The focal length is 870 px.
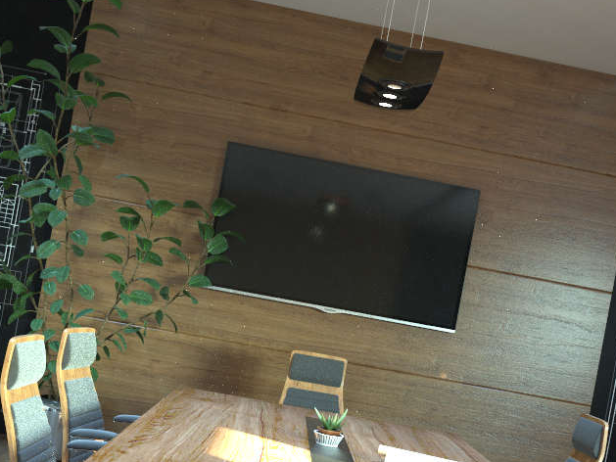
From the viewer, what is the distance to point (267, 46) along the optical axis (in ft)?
23.1

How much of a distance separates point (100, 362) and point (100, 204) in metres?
1.24

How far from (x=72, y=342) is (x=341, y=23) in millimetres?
3786

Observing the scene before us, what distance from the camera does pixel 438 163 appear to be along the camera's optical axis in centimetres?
698

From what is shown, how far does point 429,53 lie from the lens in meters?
3.74

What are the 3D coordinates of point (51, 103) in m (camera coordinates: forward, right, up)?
(7.06, -2.01, 0.99)

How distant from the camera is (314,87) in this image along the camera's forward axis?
701 centimetres

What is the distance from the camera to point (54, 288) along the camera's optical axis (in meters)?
6.21

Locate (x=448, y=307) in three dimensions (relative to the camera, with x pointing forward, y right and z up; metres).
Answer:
(6.83, 1.11, -0.61)

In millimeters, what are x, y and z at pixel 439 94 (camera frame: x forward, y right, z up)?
(7027, 1051, 1085)

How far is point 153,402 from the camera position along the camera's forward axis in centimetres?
679

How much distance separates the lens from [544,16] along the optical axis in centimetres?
615

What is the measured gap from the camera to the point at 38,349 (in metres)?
3.64

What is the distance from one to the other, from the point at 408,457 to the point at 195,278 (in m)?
3.19

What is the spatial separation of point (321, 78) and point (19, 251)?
2748mm

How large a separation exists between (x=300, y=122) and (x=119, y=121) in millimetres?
1404

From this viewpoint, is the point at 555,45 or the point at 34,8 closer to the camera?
the point at 555,45

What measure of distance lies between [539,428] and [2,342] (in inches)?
171

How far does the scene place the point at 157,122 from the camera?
22.9 feet
